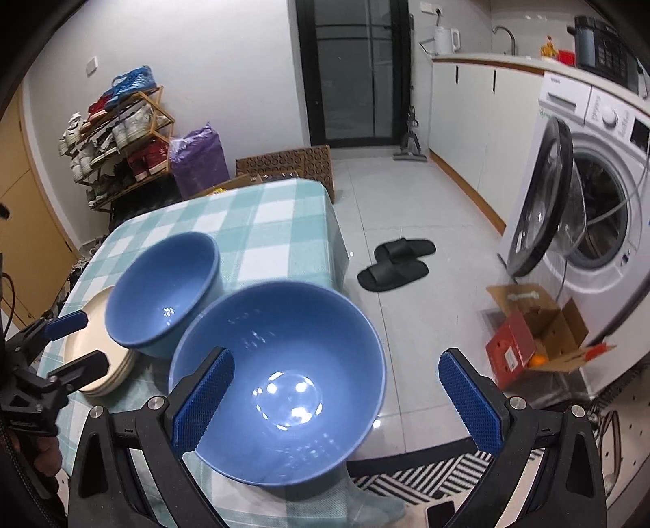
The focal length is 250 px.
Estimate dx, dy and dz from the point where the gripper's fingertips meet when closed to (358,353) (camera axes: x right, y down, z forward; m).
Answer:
(0.017, 0.022, 0.067)

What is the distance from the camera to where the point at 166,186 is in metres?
1.064

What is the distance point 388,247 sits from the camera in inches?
38.78

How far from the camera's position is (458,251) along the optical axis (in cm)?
102.0

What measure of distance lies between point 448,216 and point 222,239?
115.2 cm

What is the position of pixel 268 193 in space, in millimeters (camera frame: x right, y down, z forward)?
(-156, -198, 532)

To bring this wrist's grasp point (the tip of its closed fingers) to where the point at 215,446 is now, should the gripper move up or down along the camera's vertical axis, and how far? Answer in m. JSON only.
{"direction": "down", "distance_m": 0.086}

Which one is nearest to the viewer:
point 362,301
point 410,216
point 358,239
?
point 362,301

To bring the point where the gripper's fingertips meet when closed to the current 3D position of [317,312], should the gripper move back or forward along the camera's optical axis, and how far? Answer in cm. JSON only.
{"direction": "forward", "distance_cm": 9.7}

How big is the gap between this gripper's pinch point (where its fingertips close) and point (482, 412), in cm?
8.1

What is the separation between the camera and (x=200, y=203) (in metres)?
0.549

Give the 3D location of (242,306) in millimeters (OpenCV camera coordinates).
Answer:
(-89, 25, 224)

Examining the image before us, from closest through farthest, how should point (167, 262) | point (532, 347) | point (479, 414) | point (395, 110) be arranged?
point (479, 414)
point (167, 262)
point (532, 347)
point (395, 110)

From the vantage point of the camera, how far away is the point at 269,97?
92.3 cm

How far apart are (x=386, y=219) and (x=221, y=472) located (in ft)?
3.986

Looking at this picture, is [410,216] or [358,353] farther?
[410,216]

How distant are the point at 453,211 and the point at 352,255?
67.6 cm

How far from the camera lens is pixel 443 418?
22.58 inches

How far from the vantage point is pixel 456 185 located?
1446mm

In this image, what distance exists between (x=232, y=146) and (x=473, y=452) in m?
1.594

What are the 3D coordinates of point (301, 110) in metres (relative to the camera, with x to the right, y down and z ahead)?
(-0.182, -0.876, 1.062)

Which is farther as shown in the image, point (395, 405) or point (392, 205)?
point (392, 205)

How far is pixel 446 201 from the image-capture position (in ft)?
4.313

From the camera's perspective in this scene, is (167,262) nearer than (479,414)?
No

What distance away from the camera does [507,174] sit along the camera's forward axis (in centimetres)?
89.7

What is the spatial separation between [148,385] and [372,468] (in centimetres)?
54.4

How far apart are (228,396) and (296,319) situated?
4.03 inches
